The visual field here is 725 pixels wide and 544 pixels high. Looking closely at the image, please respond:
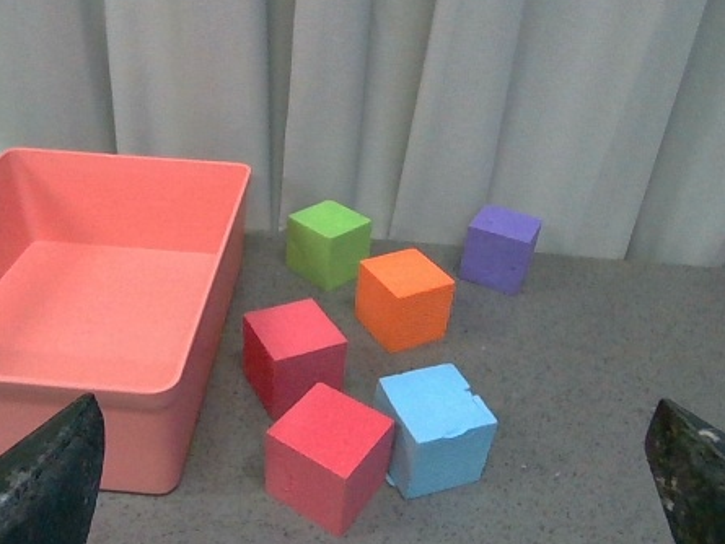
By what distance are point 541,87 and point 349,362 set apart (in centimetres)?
33.7

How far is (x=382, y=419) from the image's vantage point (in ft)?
1.349

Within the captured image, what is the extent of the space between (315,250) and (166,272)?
14.8 centimetres

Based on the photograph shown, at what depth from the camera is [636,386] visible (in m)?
0.562

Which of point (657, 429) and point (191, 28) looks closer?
point (657, 429)

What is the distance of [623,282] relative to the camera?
70.9cm

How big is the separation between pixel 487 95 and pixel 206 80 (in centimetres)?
27.6

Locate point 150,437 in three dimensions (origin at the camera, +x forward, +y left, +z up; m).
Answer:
(0.369, 0.124, -0.097)

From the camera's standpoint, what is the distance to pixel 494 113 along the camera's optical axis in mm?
657

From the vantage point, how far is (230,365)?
20.74 inches

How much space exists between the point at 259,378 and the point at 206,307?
85 millimetres

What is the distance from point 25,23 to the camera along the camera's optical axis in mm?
604

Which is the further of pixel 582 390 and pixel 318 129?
pixel 318 129

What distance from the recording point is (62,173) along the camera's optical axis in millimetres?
619

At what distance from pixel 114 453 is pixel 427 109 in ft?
1.425

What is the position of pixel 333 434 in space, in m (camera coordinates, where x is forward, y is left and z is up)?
(0.395, 0.018, -0.100)

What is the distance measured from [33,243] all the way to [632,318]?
60.7 centimetres

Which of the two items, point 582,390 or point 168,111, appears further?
point 168,111

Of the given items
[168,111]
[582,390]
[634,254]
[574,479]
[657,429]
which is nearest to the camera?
[657,429]

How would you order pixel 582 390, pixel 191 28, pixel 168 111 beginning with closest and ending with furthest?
pixel 582 390 < pixel 191 28 < pixel 168 111

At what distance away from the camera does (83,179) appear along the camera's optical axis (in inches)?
24.55

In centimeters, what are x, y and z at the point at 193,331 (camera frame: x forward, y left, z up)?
(39.2, 10.4, -3.7)

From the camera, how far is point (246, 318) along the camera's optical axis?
0.487 metres
